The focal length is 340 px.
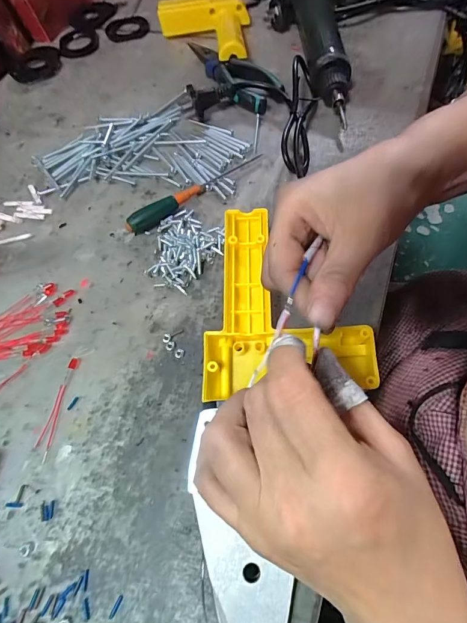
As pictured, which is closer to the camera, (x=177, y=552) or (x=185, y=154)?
(x=177, y=552)

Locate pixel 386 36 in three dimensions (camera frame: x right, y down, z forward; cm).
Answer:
(20.1, -35.9, 42.5)

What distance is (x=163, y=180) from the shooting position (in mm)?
349

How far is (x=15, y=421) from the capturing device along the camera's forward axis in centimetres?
27.0

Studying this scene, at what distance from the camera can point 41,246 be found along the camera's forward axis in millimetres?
338

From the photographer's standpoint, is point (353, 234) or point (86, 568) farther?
point (86, 568)

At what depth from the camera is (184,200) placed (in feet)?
1.076

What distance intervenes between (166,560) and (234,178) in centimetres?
31.0

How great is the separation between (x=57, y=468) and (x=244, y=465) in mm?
174

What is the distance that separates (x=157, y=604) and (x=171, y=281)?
214mm

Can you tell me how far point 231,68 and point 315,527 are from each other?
1.492 ft

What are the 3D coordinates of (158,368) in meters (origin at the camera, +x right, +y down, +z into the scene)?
(-0.055, 0.043, 0.270)

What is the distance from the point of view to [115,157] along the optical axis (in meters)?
0.368

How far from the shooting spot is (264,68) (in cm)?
39.3

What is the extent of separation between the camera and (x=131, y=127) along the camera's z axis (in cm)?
38.1

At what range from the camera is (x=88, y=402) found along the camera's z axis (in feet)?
0.876

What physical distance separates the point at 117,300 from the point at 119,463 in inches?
5.01

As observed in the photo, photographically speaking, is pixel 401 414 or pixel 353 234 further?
pixel 401 414

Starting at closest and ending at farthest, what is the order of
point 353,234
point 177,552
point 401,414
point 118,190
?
point 353,234 < point 177,552 < point 401,414 < point 118,190

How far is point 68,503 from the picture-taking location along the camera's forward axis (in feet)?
0.785

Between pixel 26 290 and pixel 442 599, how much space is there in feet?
1.130

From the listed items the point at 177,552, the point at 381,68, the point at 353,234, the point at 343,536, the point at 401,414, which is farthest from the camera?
the point at 381,68

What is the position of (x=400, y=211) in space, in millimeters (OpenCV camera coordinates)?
(87, -52, 170)
